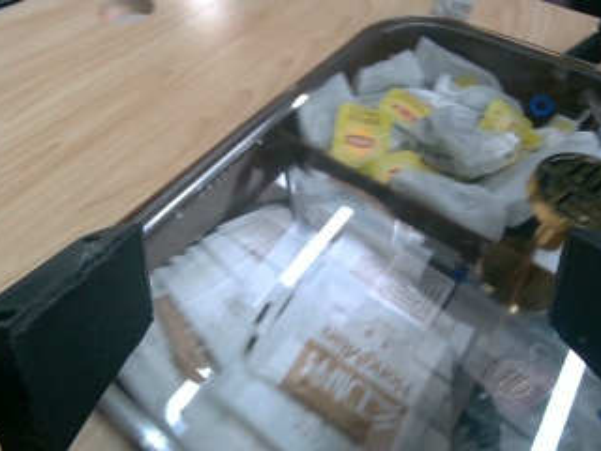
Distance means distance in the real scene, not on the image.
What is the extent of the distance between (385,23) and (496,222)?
0.450ft

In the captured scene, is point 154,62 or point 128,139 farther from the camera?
point 154,62

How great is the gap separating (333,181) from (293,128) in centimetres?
3.6

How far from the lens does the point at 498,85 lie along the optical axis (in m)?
0.233

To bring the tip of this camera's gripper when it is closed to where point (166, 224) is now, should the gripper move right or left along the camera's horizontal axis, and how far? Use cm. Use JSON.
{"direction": "left", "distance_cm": 6.6}

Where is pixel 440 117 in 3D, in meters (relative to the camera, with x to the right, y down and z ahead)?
(0.069, -0.054, 0.200)

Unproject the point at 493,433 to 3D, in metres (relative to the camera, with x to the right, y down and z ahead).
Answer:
(0.060, 0.065, 0.125)

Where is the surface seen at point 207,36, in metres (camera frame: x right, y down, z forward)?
(-0.077, -0.157, 0.340)

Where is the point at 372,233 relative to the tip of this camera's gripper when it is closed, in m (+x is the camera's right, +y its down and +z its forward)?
(0.017, -0.004, 0.053)

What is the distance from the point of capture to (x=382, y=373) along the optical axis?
146mm

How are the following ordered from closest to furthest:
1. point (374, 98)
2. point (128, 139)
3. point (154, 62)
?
point (374, 98)
point (128, 139)
point (154, 62)

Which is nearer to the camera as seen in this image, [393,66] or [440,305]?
[440,305]

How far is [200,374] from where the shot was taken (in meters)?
0.143

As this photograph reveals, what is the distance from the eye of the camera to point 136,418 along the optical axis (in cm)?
13.0

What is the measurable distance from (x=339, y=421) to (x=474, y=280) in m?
0.073

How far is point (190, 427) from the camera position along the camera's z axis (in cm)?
12.9

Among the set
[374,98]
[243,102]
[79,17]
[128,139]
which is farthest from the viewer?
[79,17]

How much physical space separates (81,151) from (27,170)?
0.032m

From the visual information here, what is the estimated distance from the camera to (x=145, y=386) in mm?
141

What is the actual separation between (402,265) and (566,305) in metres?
0.085

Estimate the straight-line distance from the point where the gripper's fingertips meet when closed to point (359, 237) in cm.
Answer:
5.9

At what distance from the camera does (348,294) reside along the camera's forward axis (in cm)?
15.5

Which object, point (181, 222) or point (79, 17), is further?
point (79, 17)

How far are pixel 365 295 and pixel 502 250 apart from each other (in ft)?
0.180

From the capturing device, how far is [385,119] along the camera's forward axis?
20.7 cm

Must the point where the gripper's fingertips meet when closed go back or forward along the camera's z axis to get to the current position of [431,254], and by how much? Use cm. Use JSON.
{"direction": "forward", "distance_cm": 4.6}

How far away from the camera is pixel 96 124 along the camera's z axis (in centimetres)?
27.6
